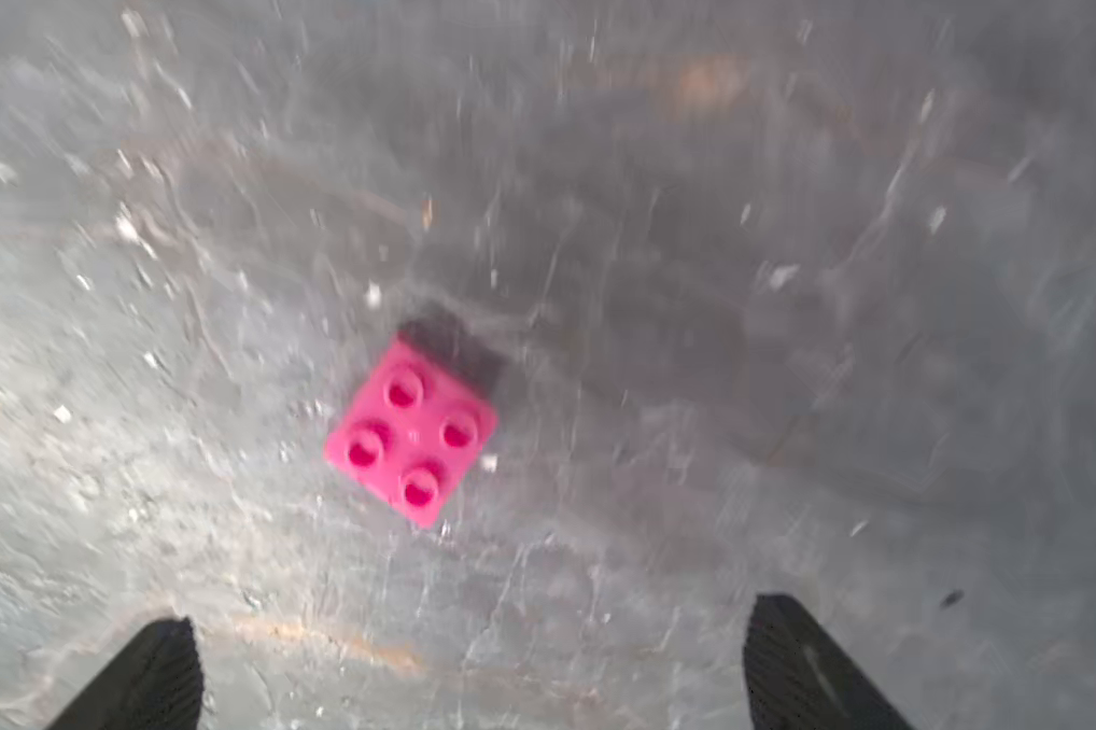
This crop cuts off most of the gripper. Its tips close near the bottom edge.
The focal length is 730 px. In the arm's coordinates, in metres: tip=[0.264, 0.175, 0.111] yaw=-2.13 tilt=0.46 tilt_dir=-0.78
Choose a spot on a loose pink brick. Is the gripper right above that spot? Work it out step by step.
Loose pink brick: at (411, 434)
Spot straight below the gripper: (425, 485)
Gap right in the image: about -0.003 m
Gap up in the image: about 0.011 m
Image right, in the arm's axes = (cos(yaw), sin(yaw)) = (cos(-2.13), sin(-2.13)) = (-0.531, -0.848)
Image up, in the arm's axes = (-sin(yaw), cos(yaw)) = (0.848, -0.531)
Move = gap right * image right + gap up * image up = -0.003 * (-0.531, -0.848) + 0.011 * (0.848, -0.531) = (0.011, -0.003) m
Goal = tip + move = (0.264, 0.175) + (0.011, -0.003) = (0.275, 0.172) m
Length of the move = sqrt(0.011^2 + (-0.003)^2) = 0.011 m
Lined up (within 0.02 m)? 0.011 < 0.02, so yes
